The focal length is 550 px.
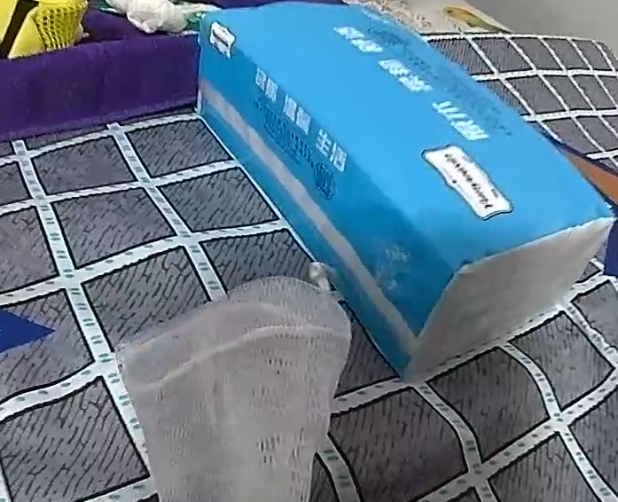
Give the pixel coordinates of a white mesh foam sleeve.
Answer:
[236,432]

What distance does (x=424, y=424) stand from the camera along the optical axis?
0.15 metres

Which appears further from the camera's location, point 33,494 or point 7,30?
point 7,30

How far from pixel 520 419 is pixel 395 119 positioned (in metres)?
0.10

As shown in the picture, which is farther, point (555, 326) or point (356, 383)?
point (555, 326)

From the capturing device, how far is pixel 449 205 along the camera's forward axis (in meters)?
0.14

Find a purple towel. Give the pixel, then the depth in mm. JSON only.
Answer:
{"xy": [23, 86], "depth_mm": 201}

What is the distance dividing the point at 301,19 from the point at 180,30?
0.10 m

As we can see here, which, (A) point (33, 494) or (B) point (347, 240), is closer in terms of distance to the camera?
(A) point (33, 494)

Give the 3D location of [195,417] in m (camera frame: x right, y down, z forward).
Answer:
(-0.022, 0.032, 0.099)

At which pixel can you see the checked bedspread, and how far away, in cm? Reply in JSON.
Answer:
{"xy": [58, 467], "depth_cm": 12.2}

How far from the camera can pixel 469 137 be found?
166mm

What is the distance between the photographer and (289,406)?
0.10 m

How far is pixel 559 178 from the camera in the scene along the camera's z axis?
0.17m

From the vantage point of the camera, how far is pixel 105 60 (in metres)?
0.21

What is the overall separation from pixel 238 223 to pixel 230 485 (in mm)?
124

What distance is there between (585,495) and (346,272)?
0.11m

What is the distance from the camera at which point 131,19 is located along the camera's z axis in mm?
274

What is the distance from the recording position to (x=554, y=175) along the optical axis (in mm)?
167

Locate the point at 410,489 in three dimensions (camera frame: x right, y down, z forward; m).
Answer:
(0.030, 0.065, 0.140)
